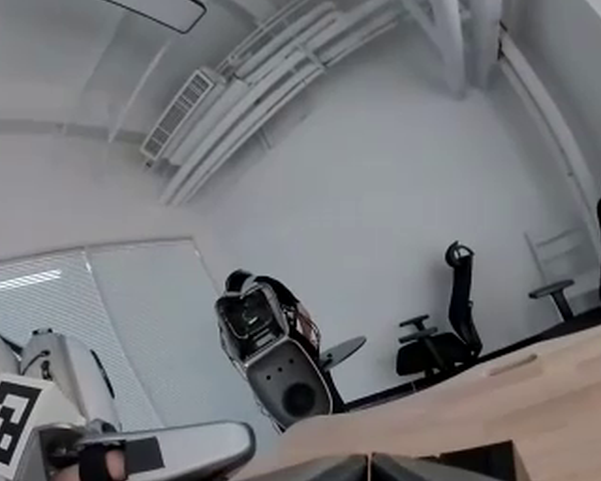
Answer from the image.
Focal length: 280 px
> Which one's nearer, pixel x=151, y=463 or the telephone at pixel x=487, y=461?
Pixel x=151, y=463
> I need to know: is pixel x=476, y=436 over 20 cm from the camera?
Yes
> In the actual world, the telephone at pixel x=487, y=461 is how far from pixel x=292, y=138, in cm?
About 287 cm
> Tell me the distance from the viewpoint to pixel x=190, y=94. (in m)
About 2.27 m
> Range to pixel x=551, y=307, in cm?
About 156 cm
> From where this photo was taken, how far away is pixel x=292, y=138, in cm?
About 278 cm
